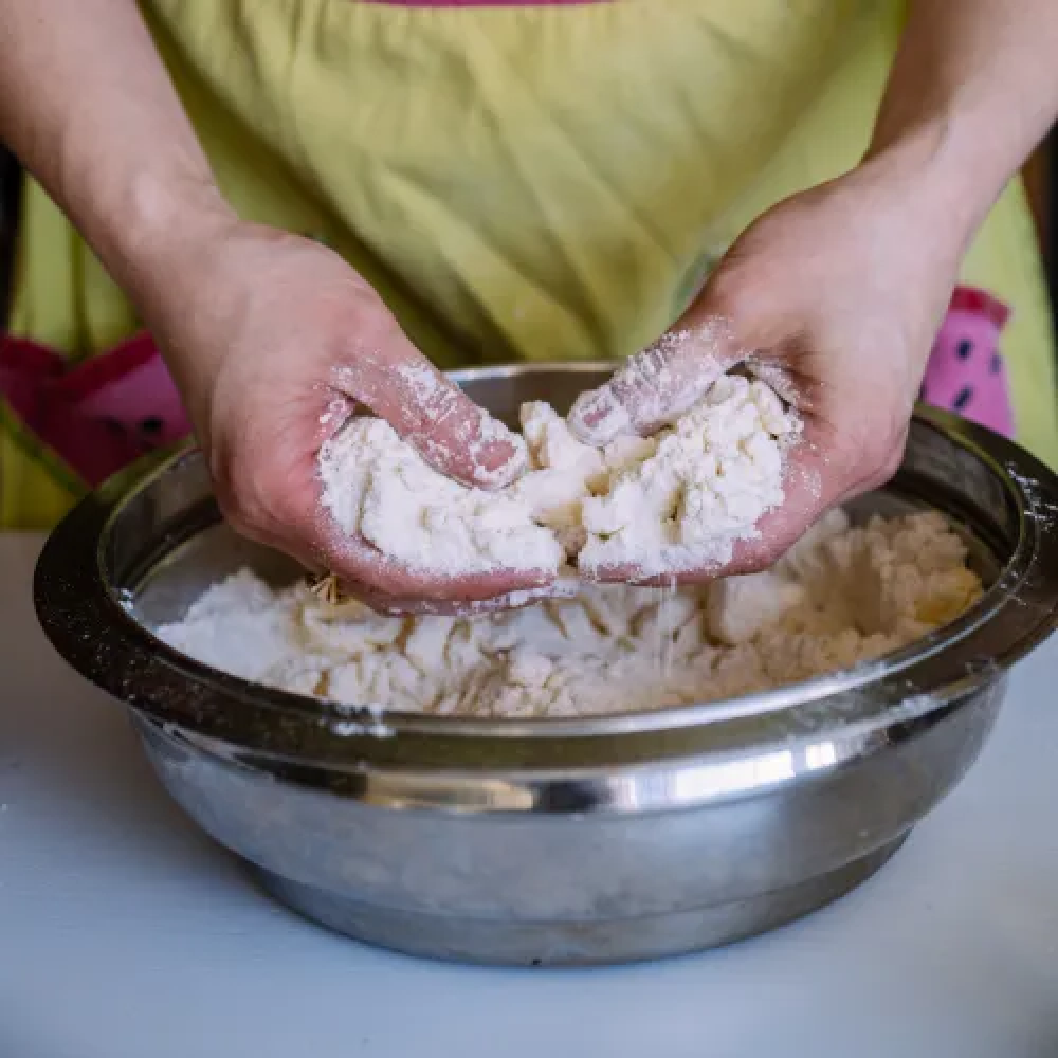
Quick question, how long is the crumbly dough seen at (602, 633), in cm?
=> 24.0cm
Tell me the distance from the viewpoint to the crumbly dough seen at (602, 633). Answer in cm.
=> 67.4cm
